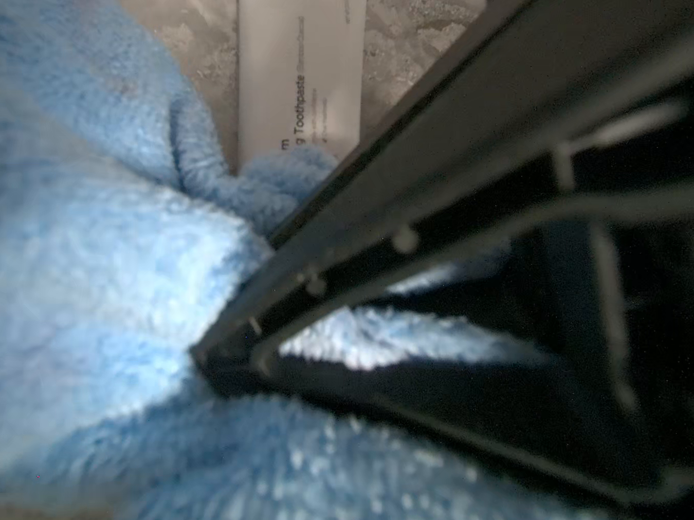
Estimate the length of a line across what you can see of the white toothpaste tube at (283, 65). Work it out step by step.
Physical size ≈ 4.9 cm
Edge pixels: (238, 65), (362, 65)
Apparent size = 362 − 238 = 124 px
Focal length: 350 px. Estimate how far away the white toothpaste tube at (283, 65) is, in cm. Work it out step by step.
Depth = focal length × physical size ÷ apparent size = 350 × 4.9 ÷ 124 = 13.8 cm
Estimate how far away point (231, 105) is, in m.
0.12
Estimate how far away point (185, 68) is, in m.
0.12
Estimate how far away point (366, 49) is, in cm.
14.2
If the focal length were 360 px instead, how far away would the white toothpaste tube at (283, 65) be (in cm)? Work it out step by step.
Depth = focal length × physical size ÷ apparent size = 360 × 4.9 ÷ 124 = 14.2 cm
